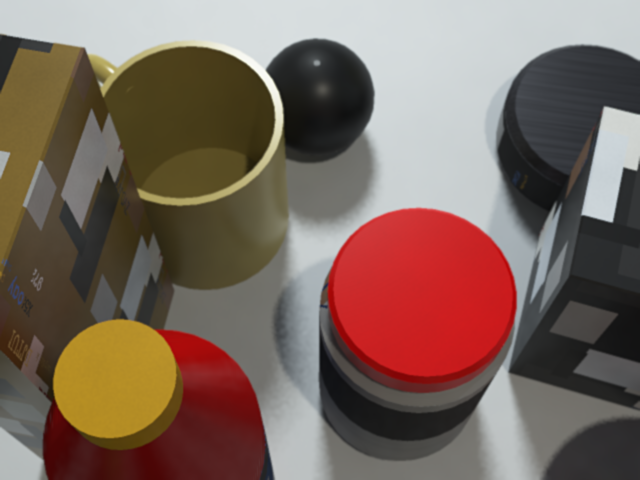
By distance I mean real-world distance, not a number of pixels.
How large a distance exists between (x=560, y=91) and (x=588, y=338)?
0.459 feet

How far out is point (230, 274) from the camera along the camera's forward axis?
43.5 cm

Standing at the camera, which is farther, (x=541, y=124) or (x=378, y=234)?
(x=541, y=124)

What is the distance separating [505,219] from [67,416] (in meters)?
0.287

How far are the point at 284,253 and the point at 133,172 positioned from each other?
8.2 cm

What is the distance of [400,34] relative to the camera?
0.510 meters

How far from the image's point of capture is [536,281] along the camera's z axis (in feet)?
1.369

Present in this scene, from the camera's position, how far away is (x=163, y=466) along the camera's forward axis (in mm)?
250

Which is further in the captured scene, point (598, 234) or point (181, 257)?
point (181, 257)

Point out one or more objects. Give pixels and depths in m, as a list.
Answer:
- bottle (150, 411): 0.226 m
- can (560, 114): 0.448 m

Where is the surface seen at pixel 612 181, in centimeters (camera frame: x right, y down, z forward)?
(10.6, -2.1, 34.1)

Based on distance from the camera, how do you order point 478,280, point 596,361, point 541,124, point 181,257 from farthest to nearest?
point 541,124 → point 181,257 → point 596,361 → point 478,280

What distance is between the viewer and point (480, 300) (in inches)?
12.59

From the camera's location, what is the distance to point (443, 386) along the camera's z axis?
314mm

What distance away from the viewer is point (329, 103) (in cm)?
43.2

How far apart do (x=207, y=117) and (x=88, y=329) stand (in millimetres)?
229

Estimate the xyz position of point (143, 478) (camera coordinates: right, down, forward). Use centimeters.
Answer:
(-4.7, 6.4, 25.1)

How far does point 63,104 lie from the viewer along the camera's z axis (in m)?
0.265
